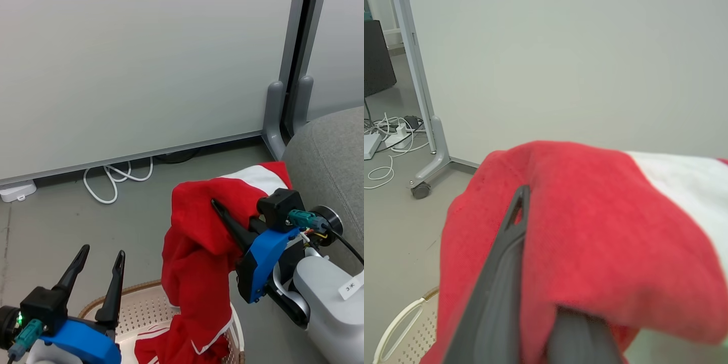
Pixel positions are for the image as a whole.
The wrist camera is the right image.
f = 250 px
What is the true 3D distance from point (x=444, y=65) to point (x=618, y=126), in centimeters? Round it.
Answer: I get 54 cm.
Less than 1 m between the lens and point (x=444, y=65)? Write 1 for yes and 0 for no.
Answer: 1
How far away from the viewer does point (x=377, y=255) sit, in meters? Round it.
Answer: Looks like 0.68 m.
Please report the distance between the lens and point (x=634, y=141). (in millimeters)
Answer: 643 mm.
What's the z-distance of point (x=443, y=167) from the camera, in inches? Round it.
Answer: I'd say 40 in.
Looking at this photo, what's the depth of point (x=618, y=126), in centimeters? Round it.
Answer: The camera is 63 cm from point (x=618, y=126).
